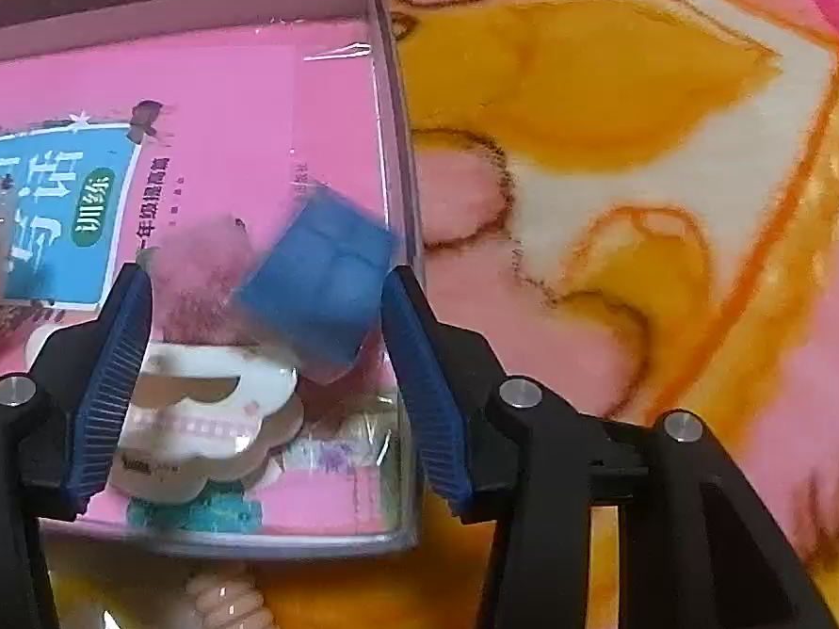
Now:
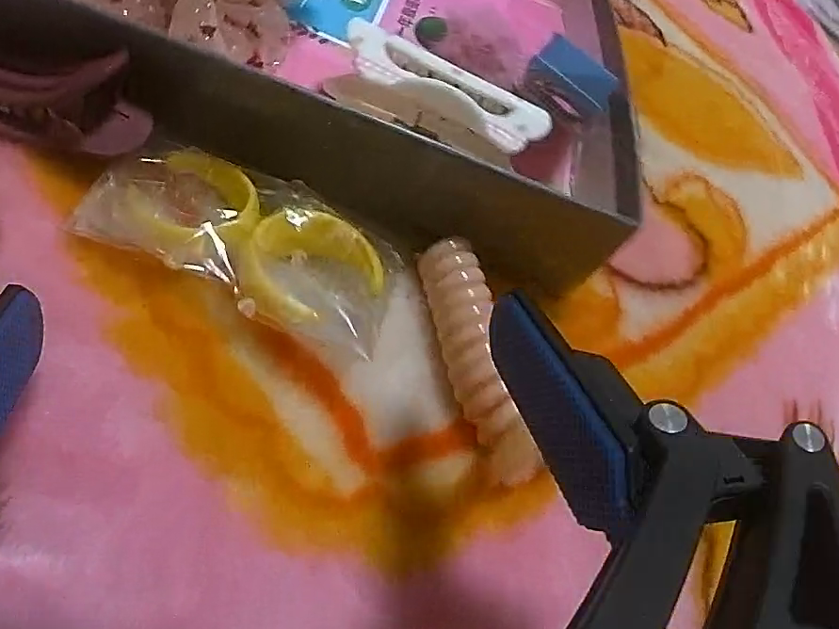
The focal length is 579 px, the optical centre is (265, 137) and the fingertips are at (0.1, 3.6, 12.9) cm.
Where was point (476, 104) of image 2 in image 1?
[190, 403]
